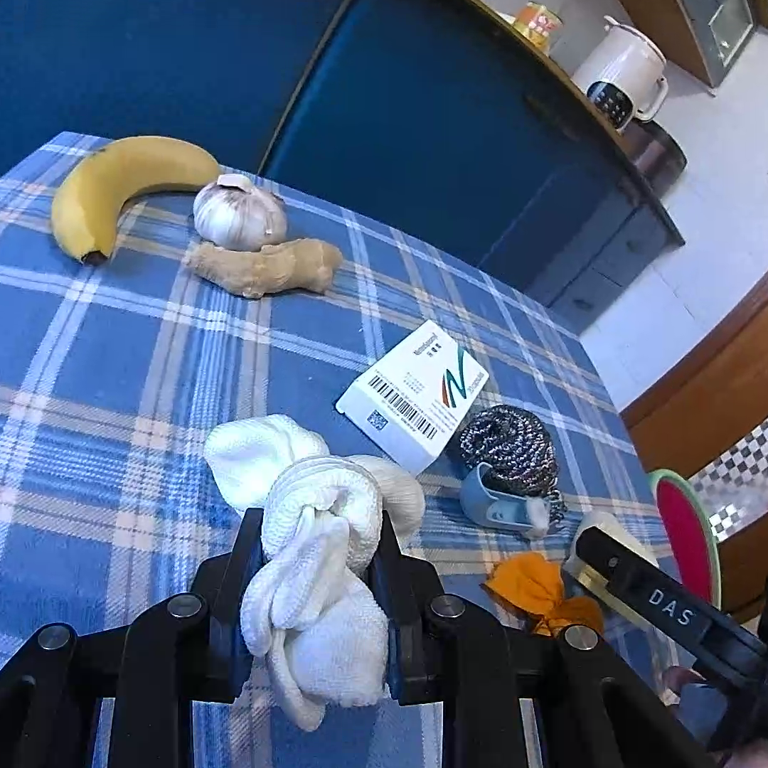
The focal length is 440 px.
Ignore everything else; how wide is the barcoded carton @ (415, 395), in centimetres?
4.9 cm.
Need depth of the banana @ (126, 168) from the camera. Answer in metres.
0.202 m.
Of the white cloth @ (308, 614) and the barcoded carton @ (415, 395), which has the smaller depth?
The white cloth.
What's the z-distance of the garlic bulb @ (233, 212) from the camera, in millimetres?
216 mm.
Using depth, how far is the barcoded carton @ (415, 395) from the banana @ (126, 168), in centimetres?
20.0 cm.
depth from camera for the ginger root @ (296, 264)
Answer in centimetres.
22.4 cm.
